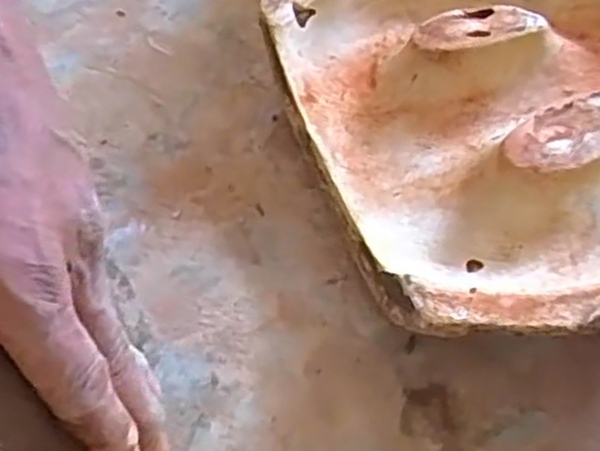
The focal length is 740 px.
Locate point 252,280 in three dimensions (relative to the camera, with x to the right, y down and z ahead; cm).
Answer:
(-2.5, 2.9, 40.0)

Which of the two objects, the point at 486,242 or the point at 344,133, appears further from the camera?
the point at 344,133

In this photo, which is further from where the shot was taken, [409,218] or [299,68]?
[299,68]

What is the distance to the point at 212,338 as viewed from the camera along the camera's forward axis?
1.262 feet

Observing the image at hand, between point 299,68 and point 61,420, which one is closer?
point 61,420

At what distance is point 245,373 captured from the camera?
0.372 meters

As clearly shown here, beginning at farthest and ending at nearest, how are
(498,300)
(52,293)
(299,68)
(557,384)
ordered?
(299,68)
(557,384)
(498,300)
(52,293)

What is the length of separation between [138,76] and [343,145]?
164mm

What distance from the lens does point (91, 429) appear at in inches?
9.45

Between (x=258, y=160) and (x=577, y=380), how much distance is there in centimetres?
21.6

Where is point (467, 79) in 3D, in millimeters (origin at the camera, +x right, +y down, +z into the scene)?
(92, -80, 403)

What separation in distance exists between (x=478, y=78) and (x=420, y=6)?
3.21 inches

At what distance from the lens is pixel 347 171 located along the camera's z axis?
0.396 m

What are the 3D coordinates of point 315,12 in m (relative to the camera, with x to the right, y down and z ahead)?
(0.010, -0.126, 0.441)

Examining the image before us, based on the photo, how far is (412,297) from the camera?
30.6 cm

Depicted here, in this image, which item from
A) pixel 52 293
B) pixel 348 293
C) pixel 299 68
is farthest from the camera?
pixel 299 68

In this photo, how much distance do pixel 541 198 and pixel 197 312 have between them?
7.23 inches

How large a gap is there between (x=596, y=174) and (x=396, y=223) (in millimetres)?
99

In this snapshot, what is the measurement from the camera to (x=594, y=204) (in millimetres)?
343

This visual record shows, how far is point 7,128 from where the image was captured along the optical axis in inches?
8.01

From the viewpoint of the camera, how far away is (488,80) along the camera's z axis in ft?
1.317

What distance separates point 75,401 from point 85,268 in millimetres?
40

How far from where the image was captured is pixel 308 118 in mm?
415
